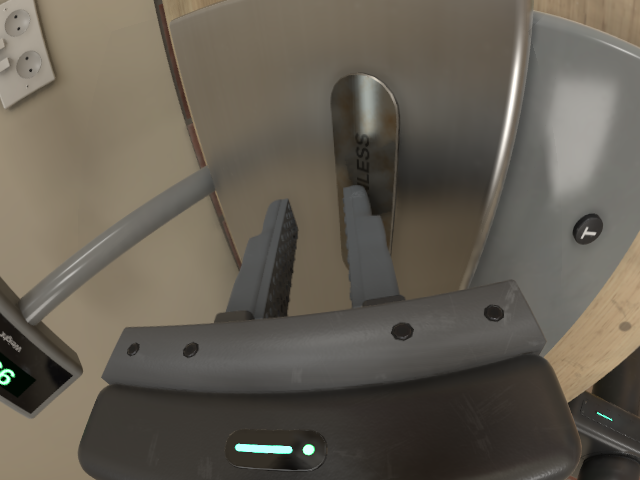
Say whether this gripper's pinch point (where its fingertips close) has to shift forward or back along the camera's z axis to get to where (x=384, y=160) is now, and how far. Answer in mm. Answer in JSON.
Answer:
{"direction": "back", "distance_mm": 27}

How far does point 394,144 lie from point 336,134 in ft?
0.099

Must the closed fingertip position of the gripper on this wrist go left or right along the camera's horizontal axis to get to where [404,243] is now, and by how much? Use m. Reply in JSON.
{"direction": "right", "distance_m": 0.043}

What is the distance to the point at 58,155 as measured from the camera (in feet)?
1.070

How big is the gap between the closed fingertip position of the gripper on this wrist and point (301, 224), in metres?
0.054

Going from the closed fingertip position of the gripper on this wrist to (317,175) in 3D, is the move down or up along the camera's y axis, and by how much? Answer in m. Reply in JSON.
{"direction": "up", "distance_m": 0.020}

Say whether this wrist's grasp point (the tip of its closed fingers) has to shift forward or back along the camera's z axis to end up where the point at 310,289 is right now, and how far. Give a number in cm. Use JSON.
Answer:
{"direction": "forward", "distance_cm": 10.3}

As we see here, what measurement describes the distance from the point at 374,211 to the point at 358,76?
0.215ft

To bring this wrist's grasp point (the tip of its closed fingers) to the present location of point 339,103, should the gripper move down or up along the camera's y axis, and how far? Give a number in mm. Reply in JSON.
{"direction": "up", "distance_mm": 44}

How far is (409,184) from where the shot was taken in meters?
0.128

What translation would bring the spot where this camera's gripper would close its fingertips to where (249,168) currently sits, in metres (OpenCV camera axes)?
(-0.050, -0.035, 0.056)

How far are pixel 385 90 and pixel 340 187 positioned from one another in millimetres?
60

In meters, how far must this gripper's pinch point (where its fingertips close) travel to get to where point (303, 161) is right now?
0.032

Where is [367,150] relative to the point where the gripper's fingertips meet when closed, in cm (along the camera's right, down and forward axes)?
(2.1, -2.4, -2.4)

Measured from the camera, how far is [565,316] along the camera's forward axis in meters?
0.160

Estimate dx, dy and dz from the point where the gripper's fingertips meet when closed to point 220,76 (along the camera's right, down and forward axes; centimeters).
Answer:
(-6.3, -8.8, 1.5)

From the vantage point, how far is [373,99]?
0.112m

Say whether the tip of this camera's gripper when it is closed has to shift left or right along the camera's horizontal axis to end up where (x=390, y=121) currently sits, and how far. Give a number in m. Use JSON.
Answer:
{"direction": "right", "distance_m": 0.028}

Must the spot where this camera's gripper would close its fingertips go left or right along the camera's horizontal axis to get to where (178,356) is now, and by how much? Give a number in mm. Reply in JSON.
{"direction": "left", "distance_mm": 35}

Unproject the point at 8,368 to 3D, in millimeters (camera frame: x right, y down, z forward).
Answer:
(-277, 114, 155)
